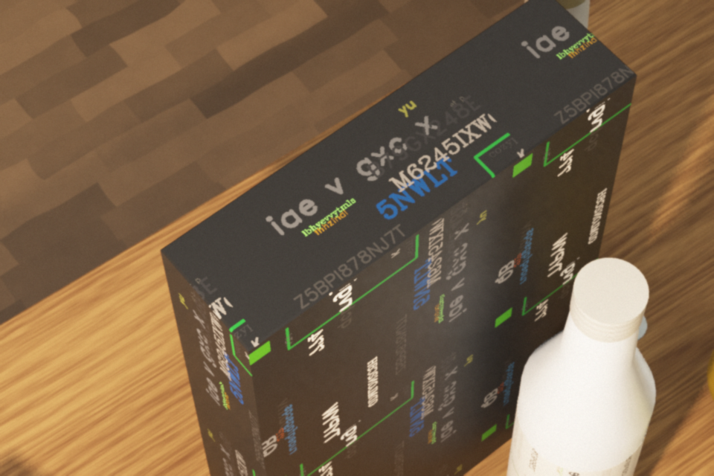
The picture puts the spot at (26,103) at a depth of 1.772 m.
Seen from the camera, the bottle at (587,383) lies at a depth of 0.753 m.
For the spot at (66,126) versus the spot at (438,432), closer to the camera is the spot at (438,432).
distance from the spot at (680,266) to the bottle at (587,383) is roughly 0.247 m
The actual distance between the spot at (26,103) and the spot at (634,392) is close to 1.120 m.
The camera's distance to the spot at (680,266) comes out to 0.982 m.
